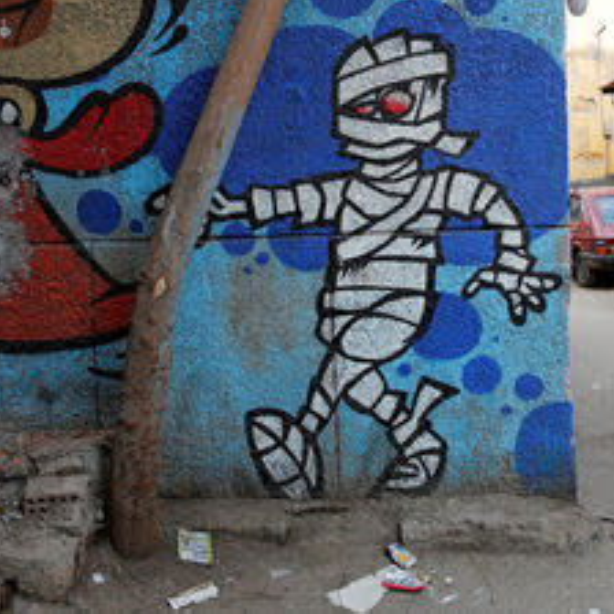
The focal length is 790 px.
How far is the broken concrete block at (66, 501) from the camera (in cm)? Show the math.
Endpoints: (22, 505), (98, 505)
True span ≈ 33.5 cm
Span in the image = 98 − 22 = 76 px
Distance = focal length × true span / span in the image = 790 × 33.5 / 76 = 348.2 cm
